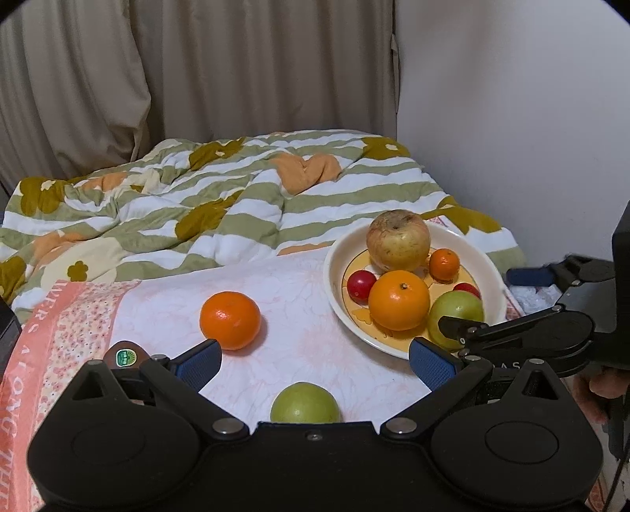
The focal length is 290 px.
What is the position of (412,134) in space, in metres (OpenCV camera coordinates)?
(0.422, -0.611, 1.132)

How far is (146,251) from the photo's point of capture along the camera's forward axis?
2.134 feet

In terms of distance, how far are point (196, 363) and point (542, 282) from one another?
0.271m

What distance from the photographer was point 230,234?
610mm

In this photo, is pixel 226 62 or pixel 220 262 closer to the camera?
pixel 220 262

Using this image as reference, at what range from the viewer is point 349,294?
297 mm

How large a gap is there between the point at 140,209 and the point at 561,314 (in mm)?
944

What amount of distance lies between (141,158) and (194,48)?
0.553 meters

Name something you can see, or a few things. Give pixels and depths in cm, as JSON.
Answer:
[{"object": "small tangerine", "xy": [444, 265], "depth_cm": 30.7}, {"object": "pink-bordered floral cloth", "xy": [299, 315], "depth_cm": 30.0}, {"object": "large yellow apple", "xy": [398, 240], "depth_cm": 28.9}, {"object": "green apple", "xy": [460, 305], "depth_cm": 23.5}, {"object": "kiwi", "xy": [126, 357], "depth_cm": 21.9}, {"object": "cream plate", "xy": [494, 276], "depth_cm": 28.8}]

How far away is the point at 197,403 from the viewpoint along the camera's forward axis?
70mm

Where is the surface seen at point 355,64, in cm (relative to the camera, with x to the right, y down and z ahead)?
(18.7, -97.8, 110.3)

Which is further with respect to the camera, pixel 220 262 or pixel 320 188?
pixel 320 188

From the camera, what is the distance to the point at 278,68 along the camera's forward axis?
1.052m

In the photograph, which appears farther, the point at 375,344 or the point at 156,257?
the point at 156,257

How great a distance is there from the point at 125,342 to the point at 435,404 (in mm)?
274

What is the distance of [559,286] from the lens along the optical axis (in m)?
0.172

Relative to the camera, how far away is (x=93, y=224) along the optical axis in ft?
2.359

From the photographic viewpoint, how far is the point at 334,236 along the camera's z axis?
2.085 feet
